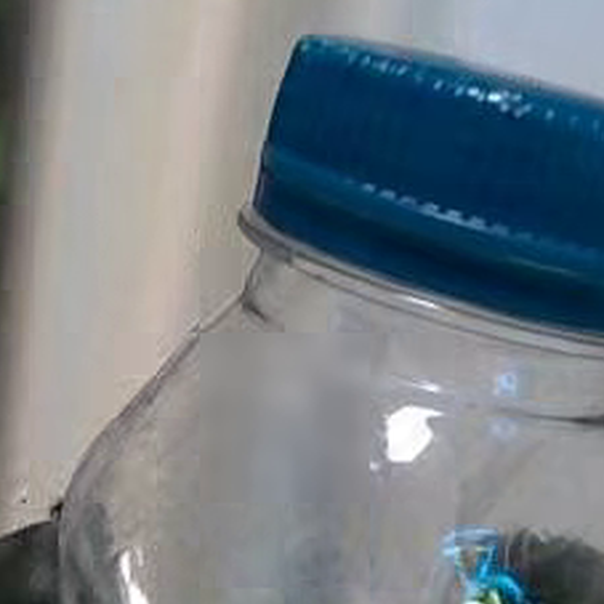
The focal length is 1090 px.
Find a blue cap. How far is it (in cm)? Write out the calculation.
Location: (528, 200)
Endpoints: (463, 300), (526, 80)
Size in pixels = sqrt((526 - 463)^2 + (300 - 80)^2) = 229 px
Real size: about 1.3 cm
Depth = focal length * real size / size in pixels = 1090 * 1.3 / 229 = 6.2 cm
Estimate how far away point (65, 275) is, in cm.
19.2
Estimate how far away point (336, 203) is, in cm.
6.8
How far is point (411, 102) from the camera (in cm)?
6.4
